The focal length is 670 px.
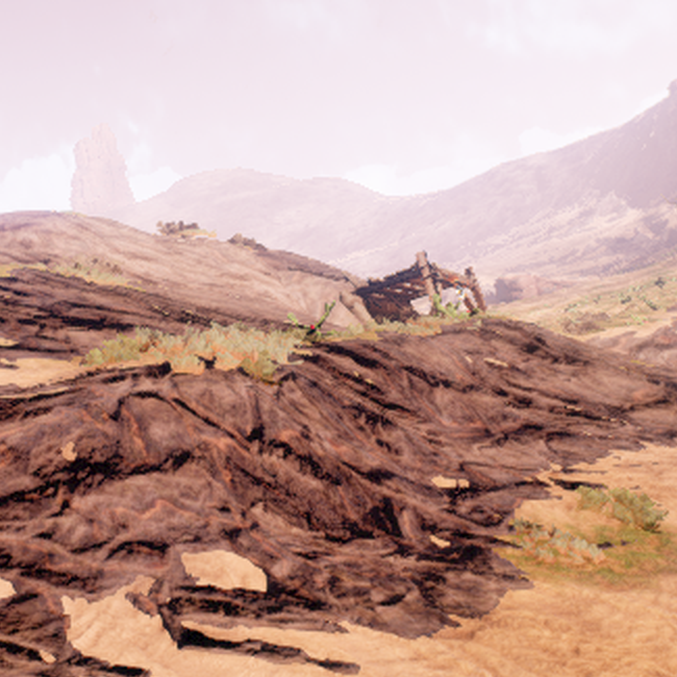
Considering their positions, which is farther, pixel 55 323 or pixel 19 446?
pixel 55 323

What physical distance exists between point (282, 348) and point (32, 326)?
131 inches

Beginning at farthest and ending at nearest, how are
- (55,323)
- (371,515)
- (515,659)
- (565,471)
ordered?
(55,323) > (565,471) > (371,515) > (515,659)

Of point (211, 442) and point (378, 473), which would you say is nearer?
point (211, 442)

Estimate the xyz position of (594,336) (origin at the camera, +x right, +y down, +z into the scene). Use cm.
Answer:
(832, -32, 2484)

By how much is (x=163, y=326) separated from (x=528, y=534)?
5649 mm

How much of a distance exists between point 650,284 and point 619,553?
48280 millimetres

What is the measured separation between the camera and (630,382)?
35.4ft

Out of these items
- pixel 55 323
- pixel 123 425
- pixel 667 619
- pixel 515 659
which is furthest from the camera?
pixel 55 323

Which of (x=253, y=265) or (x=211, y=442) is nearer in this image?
(x=211, y=442)

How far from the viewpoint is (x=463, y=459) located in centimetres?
674

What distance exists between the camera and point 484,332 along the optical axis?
10.9 meters

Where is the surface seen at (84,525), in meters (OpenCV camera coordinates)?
(-1.54, 1.11, 4.03)

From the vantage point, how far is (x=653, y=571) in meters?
5.00

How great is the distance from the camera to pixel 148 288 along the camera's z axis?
1183 centimetres

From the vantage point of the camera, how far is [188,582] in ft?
12.6

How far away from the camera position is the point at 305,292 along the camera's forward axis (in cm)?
1856

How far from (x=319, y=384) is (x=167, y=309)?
4717 mm

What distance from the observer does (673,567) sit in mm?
5036

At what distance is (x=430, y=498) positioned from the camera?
5732 millimetres

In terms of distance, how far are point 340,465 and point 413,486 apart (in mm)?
649

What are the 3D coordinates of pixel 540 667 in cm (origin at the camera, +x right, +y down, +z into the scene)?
(90, 152, 374)

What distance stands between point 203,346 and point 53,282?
4.90 meters
